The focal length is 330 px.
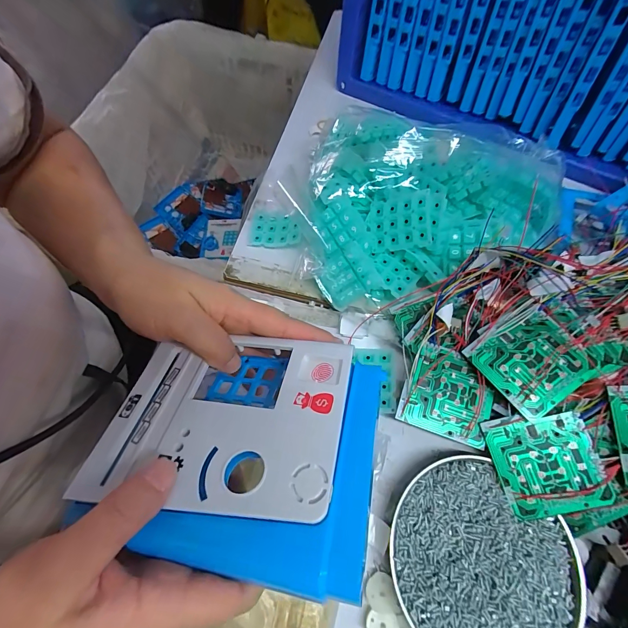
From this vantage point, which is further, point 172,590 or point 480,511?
point 480,511

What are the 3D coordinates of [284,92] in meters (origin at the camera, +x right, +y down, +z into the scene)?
(-0.095, -0.706, 1.059)

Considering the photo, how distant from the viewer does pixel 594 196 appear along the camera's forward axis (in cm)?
39.7

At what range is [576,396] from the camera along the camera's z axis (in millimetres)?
260

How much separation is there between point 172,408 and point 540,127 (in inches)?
20.76

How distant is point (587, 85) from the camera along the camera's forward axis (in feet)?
1.204

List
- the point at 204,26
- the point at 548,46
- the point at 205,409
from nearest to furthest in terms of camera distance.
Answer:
the point at 205,409 → the point at 548,46 → the point at 204,26

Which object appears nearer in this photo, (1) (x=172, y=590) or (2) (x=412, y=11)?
(1) (x=172, y=590)

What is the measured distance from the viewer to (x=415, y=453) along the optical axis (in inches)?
11.55

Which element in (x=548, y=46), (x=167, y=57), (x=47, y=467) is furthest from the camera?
(x=167, y=57)

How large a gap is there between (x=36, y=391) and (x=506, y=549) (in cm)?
34.3

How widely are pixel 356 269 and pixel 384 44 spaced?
0.337 metres

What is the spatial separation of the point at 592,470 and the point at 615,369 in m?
0.078

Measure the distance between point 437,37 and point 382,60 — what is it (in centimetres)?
8.7

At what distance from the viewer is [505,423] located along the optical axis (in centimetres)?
26.8

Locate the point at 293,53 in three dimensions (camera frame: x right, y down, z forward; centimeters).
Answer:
(-5.9, -76.4, 97.6)

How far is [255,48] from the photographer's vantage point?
3.326ft

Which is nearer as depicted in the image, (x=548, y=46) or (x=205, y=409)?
(x=205, y=409)

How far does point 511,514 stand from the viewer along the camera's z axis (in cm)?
25.1

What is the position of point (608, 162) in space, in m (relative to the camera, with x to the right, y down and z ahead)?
(0.364, -0.187, 0.411)

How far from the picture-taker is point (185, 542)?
16.1cm

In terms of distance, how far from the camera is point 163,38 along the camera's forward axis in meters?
1.062

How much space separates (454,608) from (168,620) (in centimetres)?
19.2
